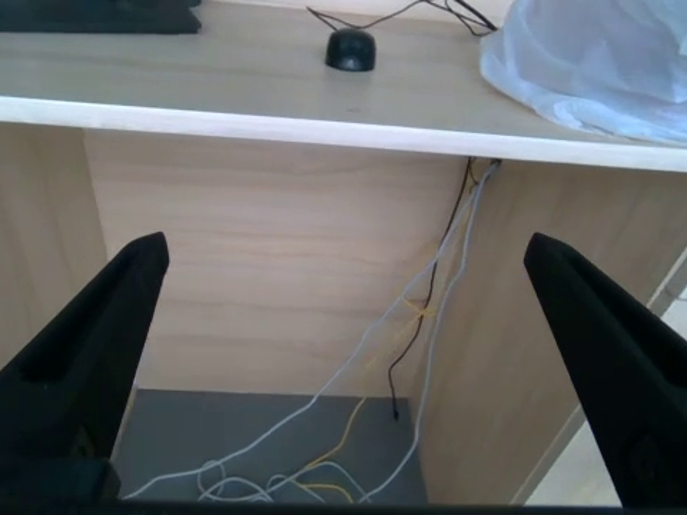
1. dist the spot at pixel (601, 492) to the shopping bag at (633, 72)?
roughly 64.0 cm
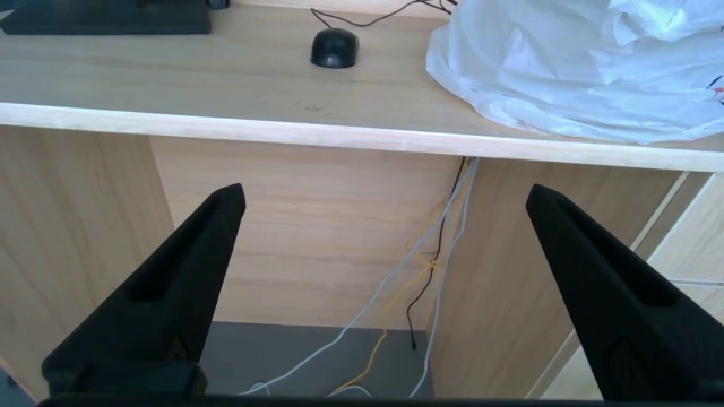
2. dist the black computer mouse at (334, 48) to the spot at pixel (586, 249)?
roughly 37.4 cm
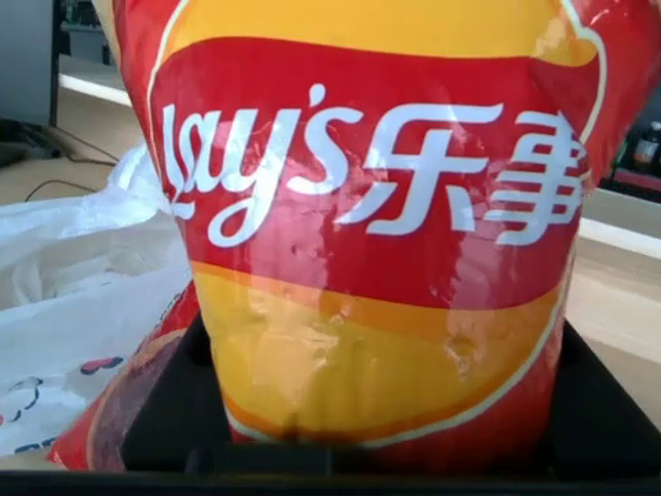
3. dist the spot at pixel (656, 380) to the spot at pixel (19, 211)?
roughly 68.9 cm
